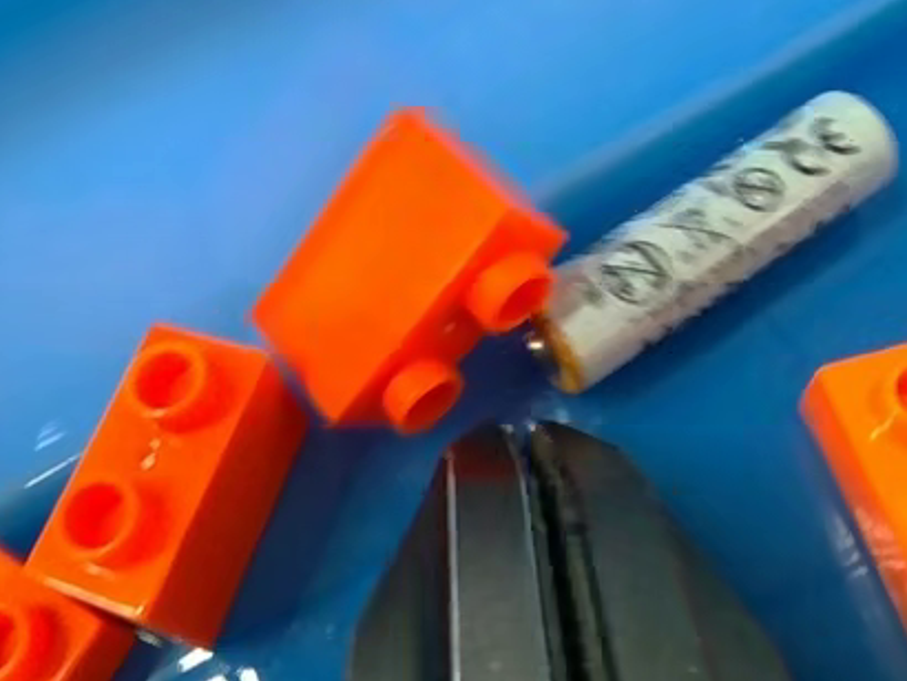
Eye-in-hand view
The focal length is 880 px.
Tapping the battery at (824, 158) on its right edge sends it which way, away from the centre or toward the centre of the image? Return JSON. Answer: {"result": "toward the centre"}
To push the battery at (824, 158) off the nearer of the photo's left and right edges, which side of it do I poke, left or right? Return JSON. Answer: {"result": "left"}
